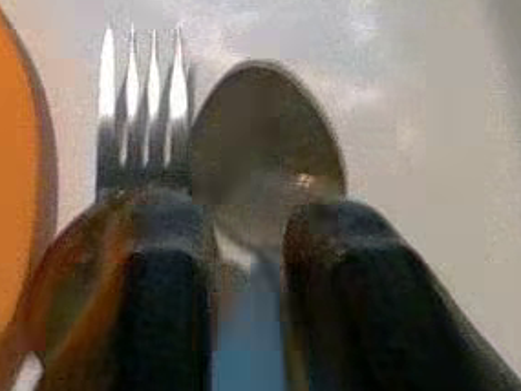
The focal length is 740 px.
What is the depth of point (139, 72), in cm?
20.2
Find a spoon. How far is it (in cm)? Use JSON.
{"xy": [262, 152], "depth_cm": 18.3}
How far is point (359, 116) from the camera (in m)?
0.203
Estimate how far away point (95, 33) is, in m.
0.218
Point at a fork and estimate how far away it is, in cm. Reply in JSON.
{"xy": [145, 116], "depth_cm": 18.8}
